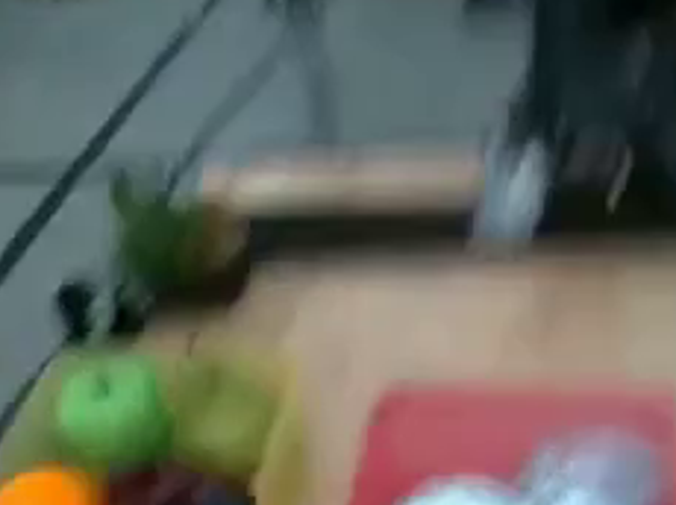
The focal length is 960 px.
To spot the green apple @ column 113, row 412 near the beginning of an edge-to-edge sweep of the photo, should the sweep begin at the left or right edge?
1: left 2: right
1: left
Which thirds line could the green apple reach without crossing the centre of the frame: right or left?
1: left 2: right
1: left
